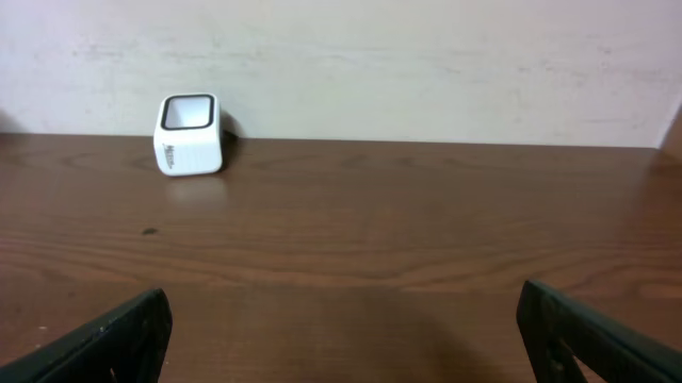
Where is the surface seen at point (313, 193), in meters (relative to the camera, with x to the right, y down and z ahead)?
(-0.032, 0.004, 0.462)

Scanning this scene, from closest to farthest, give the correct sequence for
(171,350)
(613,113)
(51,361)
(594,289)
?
(51,361), (171,350), (594,289), (613,113)

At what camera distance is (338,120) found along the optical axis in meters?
0.596

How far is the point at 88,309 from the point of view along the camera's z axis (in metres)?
0.297

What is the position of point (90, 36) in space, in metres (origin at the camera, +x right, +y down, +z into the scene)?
(-0.394, -0.244, 0.543)

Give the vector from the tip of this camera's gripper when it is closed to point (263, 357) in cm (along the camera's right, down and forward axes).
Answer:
(-5.6, 9.2, 16.5)

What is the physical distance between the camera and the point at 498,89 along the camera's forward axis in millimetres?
559

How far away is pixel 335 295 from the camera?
312mm

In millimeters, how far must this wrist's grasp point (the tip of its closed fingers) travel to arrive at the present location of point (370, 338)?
200

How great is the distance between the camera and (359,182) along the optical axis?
19.21 inches

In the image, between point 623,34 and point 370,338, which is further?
point 623,34

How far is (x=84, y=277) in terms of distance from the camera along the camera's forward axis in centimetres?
32.8

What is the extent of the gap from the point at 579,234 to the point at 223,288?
1.282 ft

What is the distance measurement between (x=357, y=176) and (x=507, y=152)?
271mm

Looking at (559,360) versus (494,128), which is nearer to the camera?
(559,360)

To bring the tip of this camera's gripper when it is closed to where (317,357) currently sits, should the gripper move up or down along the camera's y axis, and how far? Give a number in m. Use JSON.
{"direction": "down", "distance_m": 0.092}

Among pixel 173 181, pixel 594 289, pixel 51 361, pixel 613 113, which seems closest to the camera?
pixel 51 361

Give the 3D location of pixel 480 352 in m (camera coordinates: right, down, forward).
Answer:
(0.110, 0.126, 0.265)

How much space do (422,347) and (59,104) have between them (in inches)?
27.75

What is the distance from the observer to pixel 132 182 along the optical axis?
1.582 ft

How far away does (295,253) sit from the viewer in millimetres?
359

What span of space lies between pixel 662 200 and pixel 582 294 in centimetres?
26.7

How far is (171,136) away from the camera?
1.532ft

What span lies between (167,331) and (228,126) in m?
0.559

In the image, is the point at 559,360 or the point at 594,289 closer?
the point at 559,360

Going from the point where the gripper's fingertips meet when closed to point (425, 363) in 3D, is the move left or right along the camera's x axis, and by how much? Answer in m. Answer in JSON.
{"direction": "right", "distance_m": 0.066}

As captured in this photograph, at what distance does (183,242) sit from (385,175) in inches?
11.12
